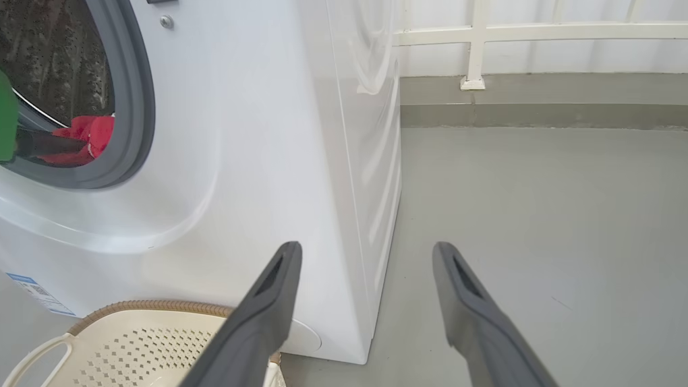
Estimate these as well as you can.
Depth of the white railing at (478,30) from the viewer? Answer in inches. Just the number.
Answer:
39.0
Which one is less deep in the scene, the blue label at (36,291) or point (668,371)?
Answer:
point (668,371)
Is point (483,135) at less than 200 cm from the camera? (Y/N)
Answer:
Y
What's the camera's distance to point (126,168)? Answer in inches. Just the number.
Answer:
12.9
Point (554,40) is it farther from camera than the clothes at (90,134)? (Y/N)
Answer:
Y
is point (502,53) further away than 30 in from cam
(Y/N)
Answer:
Y
